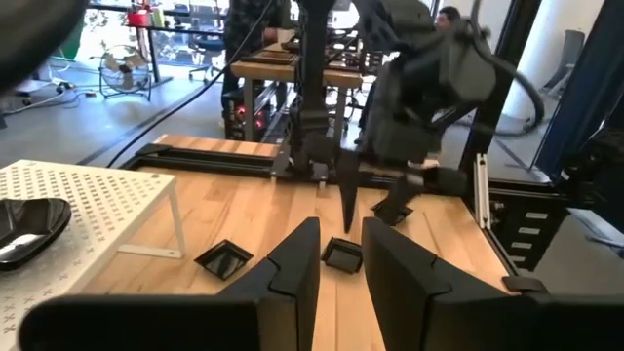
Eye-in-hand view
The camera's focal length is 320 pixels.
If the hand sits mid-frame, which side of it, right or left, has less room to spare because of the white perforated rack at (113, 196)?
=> left
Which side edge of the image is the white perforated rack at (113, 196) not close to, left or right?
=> right
